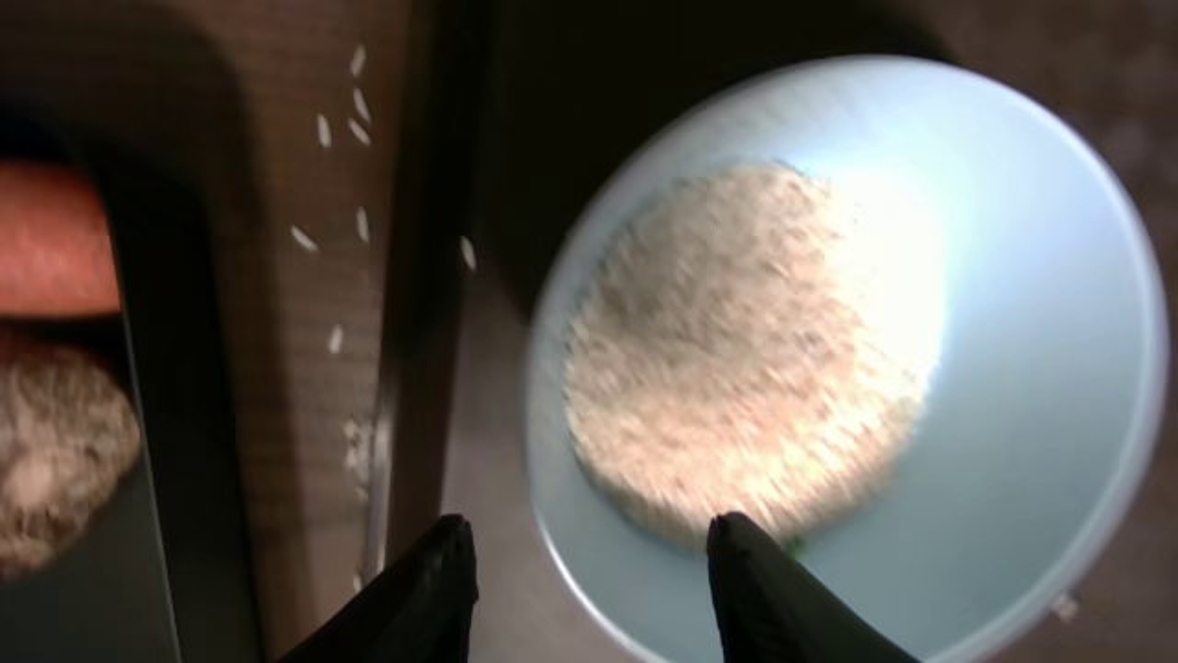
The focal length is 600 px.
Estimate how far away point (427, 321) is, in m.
0.140
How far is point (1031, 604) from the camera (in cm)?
11.6
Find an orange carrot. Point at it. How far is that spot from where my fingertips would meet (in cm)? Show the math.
Where the fingertips would meet: at (587, 543), depth ≈ 9.5 cm
Orange carrot: at (46, 242), depth ≈ 10.2 cm
Ahead = object depth - fingertip depth = 10.2 - 9.5 = 0.7 cm
Right of the fingertips ≈ -9.4 cm
Down from the fingertips ≈ -4.9 cm
Distance = √(ahead² + right² + down²) = √(0.7² + (-9.4)² + (-4.9)²) = 10.6 cm
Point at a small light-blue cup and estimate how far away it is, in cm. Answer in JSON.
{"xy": [1031, 371], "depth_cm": 12.4}
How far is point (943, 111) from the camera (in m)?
0.103
